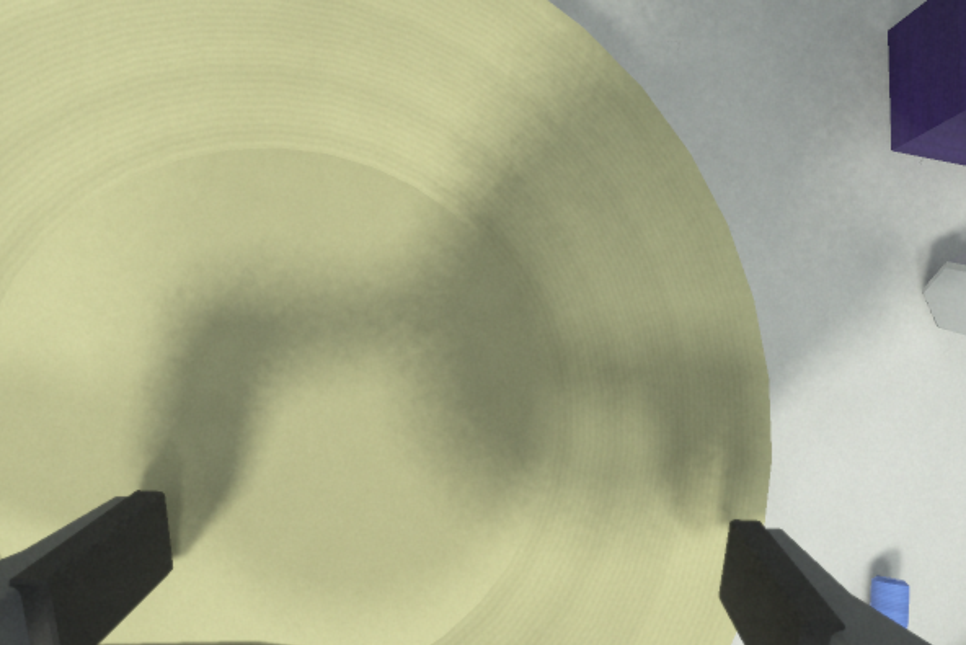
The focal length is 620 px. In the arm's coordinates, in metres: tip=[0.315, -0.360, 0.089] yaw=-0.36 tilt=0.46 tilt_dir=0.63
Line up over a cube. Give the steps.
Cube: at (955, 82)
Where the gripper would land: (429, 532)
Error right in the picture: about 0.121 m
Error up in the picture: about 0.111 m
Picture right, in the arm's axes = (cos(yaw), sin(yaw)) = (cos(-0.36), sin(-0.36)) = (0.936, -0.352)
Picture up, in the arm's axes = (-sin(yaw), cos(yaw)) = (0.352, 0.936)
Move = error right * picture right + error up * picture up = 0.121 * (0.936, -0.352) + 0.111 * (0.352, 0.936) = (0.152, 0.061) m
New position = tip + move = (0.315, -0.360) + (0.152, 0.061) = (0.467, -0.299) m
Length of the move = sqrt(0.152^2 + 0.061^2) = 0.164 m
Lined up to begin with (within 0.02 m)? 0.164 >= 0.02, so no
